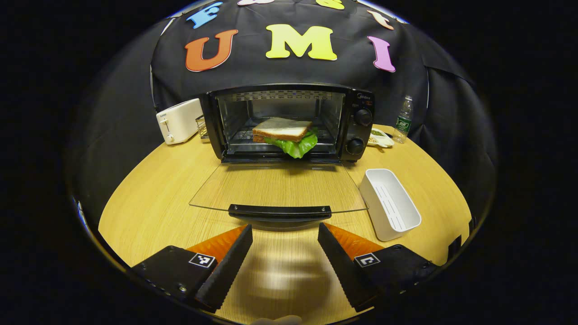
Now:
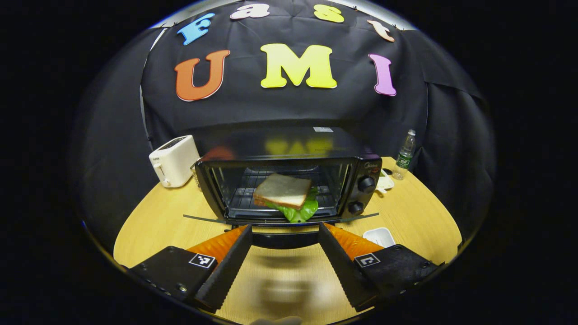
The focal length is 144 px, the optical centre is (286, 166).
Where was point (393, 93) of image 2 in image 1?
[392, 69]
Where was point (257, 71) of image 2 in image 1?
[263, 46]
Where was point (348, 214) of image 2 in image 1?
[347, 154]
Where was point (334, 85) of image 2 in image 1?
[334, 57]
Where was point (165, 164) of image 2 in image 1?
[171, 120]
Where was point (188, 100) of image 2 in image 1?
[197, 71]
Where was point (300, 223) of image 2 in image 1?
[299, 159]
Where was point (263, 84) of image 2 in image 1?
[267, 55]
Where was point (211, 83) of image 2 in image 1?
[219, 55]
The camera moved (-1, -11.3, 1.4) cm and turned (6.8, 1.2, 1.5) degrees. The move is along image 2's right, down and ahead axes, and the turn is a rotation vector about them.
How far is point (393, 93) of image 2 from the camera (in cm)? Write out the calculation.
In image 1: (392, 69)
Lens distortion: too large to triangulate
Depth by eye ≈ 48.0 cm
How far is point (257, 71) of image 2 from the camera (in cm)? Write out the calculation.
In image 1: (263, 46)
Lens distortion: too large to triangulate
Depth by eye ≈ 45.0 cm
